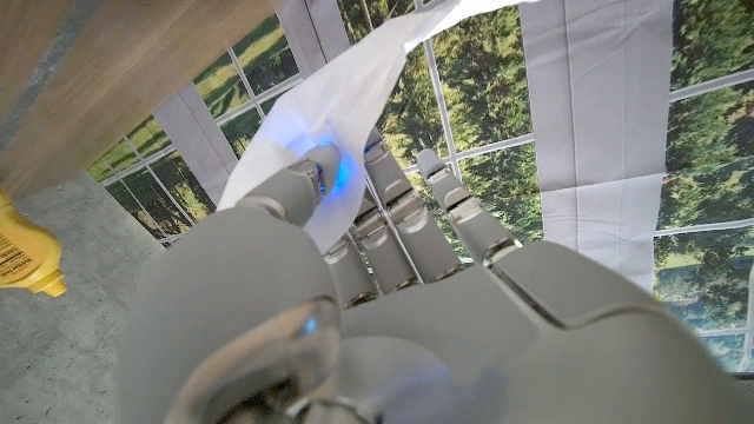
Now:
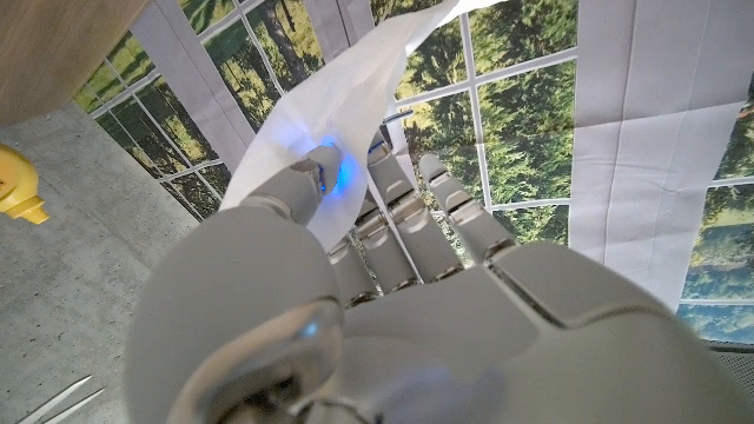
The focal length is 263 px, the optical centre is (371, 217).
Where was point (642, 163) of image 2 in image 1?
[598, 218]
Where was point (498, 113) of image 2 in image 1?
[477, 181]
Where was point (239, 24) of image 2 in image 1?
[253, 111]
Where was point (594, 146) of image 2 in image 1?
[558, 206]
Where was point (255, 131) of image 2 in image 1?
hidden
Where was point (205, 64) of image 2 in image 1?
[219, 140]
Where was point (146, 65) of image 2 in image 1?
[163, 141]
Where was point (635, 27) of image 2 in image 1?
[574, 120]
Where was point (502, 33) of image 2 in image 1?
[474, 122]
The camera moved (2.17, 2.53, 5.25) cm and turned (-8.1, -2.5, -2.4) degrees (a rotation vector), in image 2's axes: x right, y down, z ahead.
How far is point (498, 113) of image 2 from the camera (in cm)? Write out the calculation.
Same point in image 1: (477, 181)
Lens distortion: small, but non-square pixels can throw off triangulation
Depth ≈ 37.5 cm
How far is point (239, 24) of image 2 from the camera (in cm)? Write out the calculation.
Same point in image 1: (253, 111)
Lens distortion: small, but non-square pixels can throw off triangulation
Depth ≈ 44.4 cm
